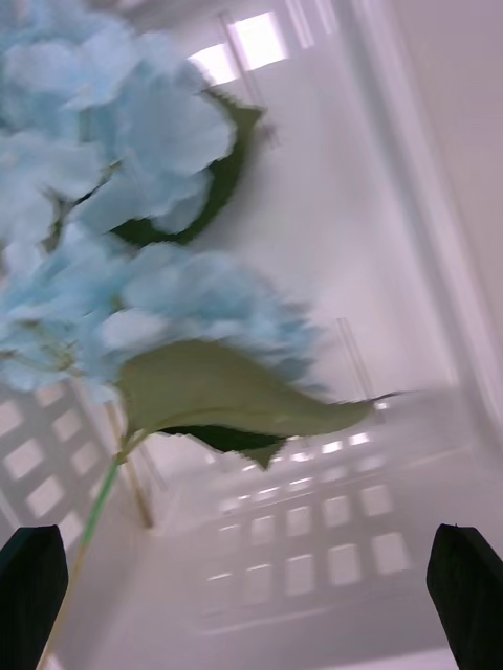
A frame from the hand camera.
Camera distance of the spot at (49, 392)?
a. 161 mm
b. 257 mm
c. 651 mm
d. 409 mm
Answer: b
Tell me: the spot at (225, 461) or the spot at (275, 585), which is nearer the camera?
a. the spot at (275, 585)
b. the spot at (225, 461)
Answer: a
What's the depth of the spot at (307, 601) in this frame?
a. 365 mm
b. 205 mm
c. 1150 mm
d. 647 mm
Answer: b
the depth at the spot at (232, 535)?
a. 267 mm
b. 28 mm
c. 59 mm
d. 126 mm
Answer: a
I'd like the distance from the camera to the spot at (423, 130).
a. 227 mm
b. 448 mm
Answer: a
